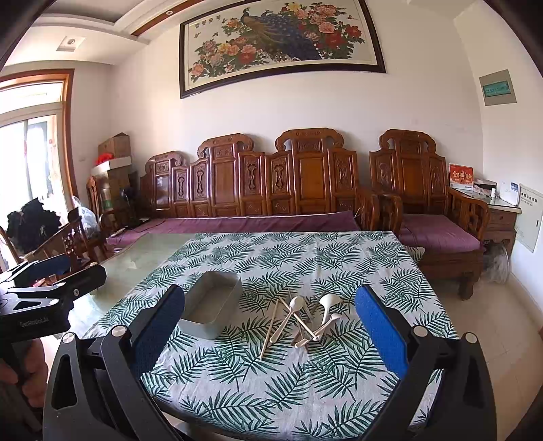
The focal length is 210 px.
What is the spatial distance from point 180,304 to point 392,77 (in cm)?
189.4

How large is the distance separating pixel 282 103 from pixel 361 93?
0.62m

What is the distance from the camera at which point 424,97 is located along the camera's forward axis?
1.08m

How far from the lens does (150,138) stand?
1764mm

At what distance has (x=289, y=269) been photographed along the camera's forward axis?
660 millimetres

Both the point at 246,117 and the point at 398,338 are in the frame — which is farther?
the point at 246,117

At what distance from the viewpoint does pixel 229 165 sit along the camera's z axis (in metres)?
1.63

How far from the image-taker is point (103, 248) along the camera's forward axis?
4.950 feet

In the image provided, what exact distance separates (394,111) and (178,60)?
2.03m

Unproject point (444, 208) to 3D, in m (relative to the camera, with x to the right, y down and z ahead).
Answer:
(1.354, -0.159, 1.200)

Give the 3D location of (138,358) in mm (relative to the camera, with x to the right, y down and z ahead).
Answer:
(-54, 53, 61)

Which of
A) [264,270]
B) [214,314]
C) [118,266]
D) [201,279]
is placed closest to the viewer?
[214,314]

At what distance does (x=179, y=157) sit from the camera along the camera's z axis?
5.672 feet

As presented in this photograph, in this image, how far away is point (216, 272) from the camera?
1.929 feet

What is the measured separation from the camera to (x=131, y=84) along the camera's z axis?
1.58 m

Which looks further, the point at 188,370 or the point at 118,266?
the point at 118,266

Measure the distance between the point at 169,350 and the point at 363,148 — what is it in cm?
164.1

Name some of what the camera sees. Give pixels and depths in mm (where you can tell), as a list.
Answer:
- spoons [328,305]: 454 mm
- tin [212,310]
